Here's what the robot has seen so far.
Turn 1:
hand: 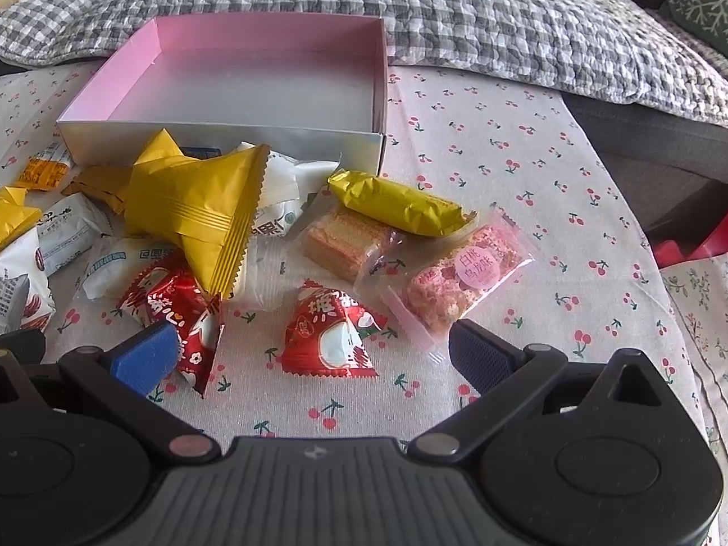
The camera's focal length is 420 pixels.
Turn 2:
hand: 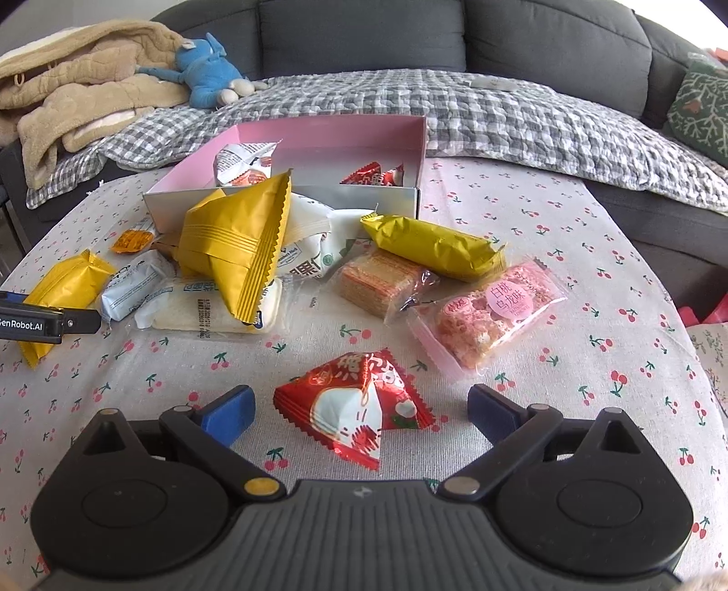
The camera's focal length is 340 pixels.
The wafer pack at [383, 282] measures 44 mm across.
